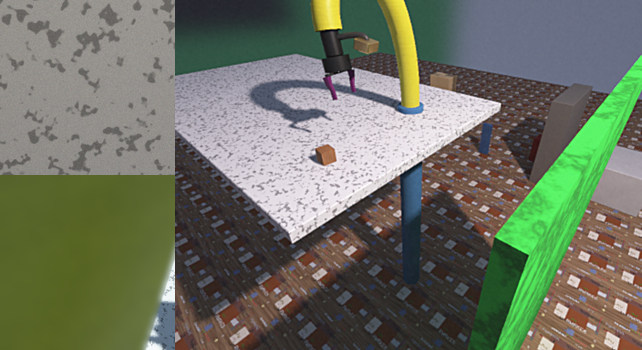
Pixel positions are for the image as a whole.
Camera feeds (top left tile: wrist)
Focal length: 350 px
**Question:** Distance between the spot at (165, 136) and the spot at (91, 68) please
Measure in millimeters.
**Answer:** 70 mm

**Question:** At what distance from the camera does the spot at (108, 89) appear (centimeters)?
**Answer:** 24 cm

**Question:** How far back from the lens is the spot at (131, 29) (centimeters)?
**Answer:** 23 cm

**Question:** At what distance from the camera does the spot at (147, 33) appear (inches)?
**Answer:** 9 in

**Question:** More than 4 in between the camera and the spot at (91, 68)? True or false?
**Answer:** true

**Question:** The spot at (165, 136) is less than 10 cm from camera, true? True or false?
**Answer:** false

